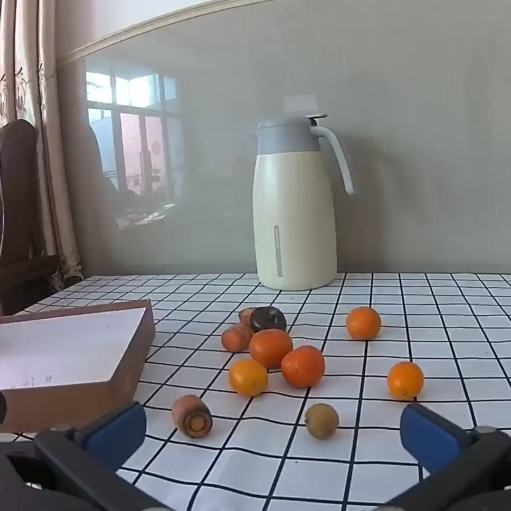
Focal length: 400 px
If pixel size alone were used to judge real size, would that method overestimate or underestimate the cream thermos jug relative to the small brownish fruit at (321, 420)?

underestimate

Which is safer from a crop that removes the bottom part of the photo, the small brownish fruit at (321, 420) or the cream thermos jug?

the cream thermos jug

